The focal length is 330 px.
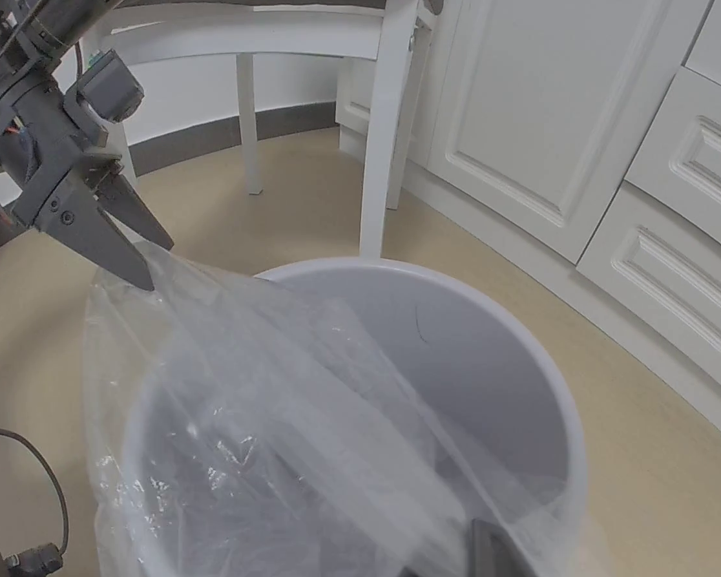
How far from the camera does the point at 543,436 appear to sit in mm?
158

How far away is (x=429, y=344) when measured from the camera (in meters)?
0.244

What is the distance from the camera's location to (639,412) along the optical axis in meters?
0.375

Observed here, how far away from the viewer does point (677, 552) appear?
0.209m

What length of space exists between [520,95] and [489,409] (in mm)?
531

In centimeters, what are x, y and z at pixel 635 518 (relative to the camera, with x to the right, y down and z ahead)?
(33.2, 28.5, 25.9)

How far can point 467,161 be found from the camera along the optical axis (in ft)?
2.129

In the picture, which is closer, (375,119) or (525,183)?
(375,119)

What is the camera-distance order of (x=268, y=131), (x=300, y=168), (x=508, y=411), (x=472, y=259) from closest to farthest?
(x=508, y=411) < (x=472, y=259) < (x=300, y=168) < (x=268, y=131)

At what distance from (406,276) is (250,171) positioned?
68.4 centimetres

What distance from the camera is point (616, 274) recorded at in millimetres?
445

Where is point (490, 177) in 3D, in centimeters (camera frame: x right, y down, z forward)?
(24.0, -22.3, 61.2)

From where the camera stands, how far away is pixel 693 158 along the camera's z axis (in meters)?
0.288

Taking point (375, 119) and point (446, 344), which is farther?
point (375, 119)

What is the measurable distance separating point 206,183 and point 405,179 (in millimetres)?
512

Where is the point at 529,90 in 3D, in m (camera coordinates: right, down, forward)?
(0.253, -0.342, 0.478)

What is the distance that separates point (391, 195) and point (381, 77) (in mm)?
476

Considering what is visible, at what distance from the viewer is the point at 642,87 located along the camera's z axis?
32.6 centimetres

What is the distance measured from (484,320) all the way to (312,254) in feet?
1.568

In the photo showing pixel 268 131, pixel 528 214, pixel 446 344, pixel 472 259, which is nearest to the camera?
pixel 446 344

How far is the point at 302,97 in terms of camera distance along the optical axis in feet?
3.583

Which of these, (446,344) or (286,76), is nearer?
(446,344)

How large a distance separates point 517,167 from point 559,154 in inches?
3.43
